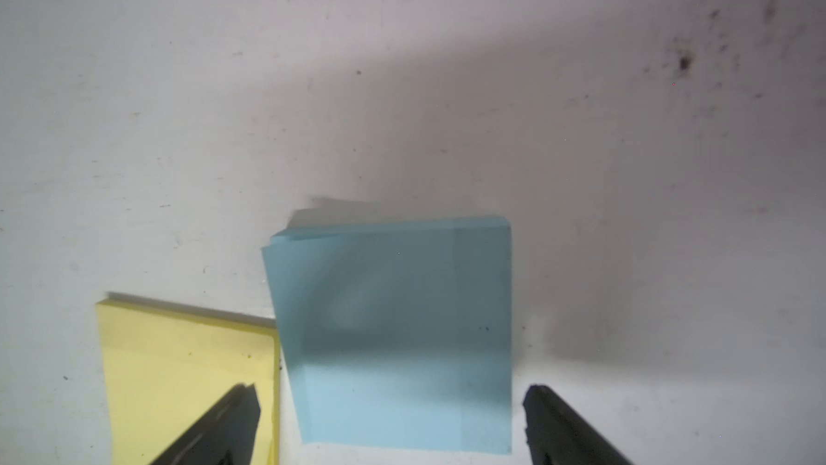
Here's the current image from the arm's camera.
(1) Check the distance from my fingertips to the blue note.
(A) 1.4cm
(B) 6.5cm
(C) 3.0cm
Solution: A
